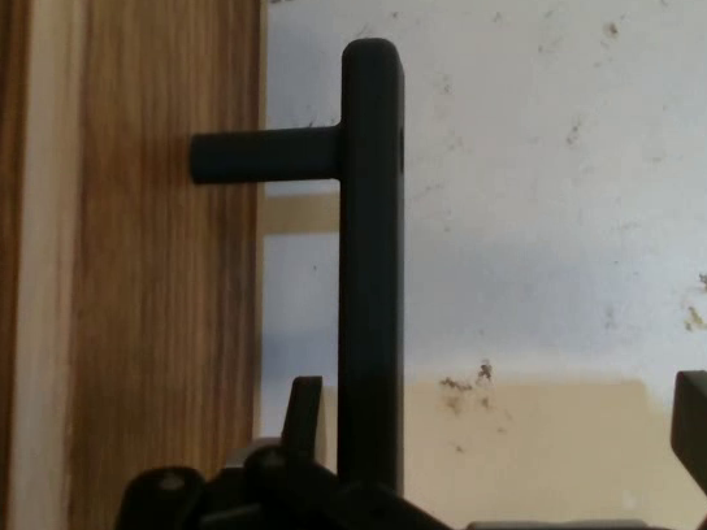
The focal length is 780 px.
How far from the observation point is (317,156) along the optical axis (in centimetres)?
19.8

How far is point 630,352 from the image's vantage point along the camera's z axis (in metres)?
0.239

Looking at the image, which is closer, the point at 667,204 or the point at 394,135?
the point at 394,135

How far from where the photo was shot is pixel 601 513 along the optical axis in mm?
237

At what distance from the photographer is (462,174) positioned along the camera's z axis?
25.8 centimetres

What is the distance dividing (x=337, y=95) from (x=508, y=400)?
118 mm

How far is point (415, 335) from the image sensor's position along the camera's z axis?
25.6 cm

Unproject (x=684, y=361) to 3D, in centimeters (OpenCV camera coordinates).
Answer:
(9.8, 2.9, 23.6)

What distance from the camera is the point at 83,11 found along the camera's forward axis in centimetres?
16.1

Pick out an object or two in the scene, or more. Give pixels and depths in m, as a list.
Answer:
- handle (371, 248): 0.190 m

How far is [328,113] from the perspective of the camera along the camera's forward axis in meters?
0.272

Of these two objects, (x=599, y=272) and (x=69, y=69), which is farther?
(x=599, y=272)

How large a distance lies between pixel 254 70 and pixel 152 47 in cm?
7.8

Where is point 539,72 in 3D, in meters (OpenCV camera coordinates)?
(0.060, -0.063, 0.256)

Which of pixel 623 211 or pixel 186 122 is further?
pixel 623 211

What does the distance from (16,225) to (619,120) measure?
0.181 m

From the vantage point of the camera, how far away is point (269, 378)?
267mm

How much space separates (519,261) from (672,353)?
0.052 metres
